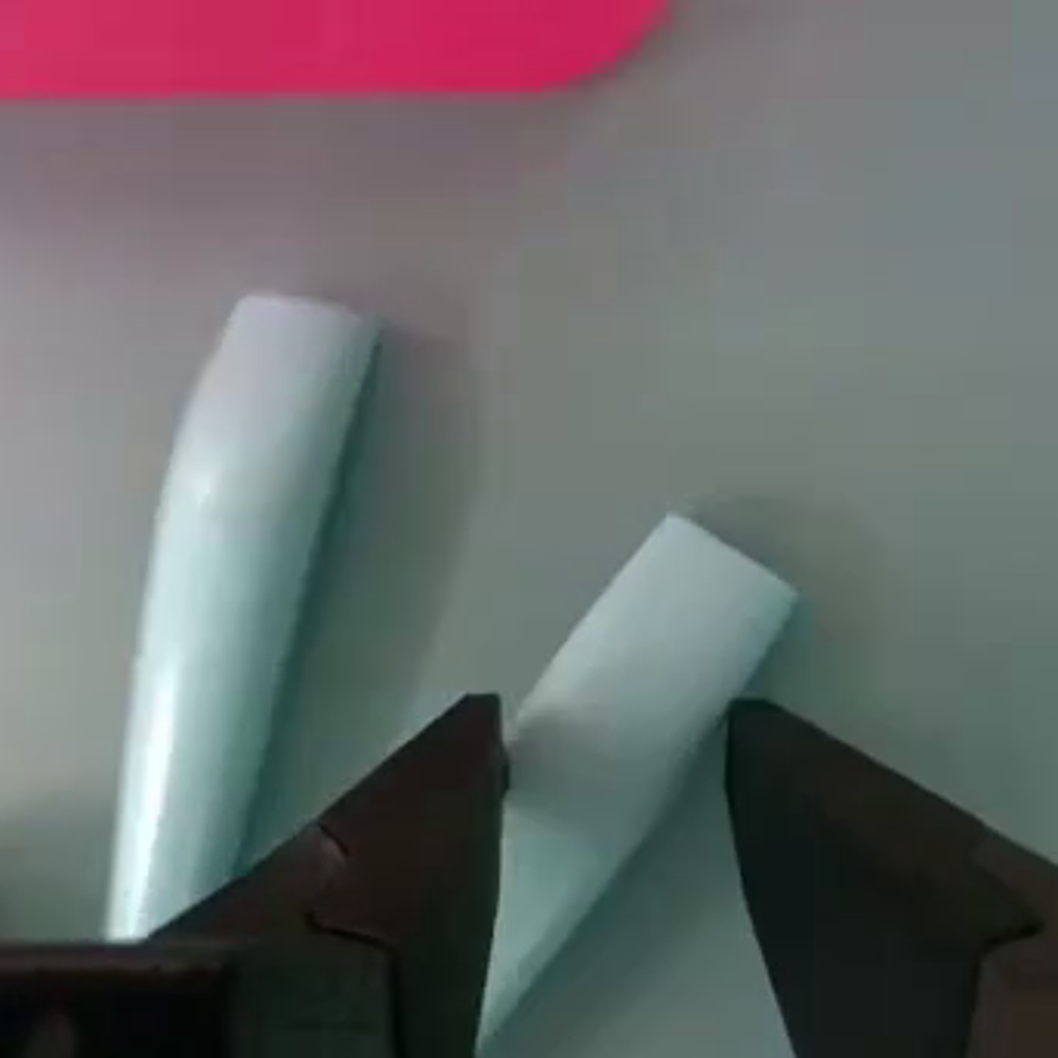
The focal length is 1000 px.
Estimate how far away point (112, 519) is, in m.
0.139
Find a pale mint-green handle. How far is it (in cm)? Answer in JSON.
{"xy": [254, 467], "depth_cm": 11.9}
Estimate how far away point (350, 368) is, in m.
0.123
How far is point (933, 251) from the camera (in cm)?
11.1
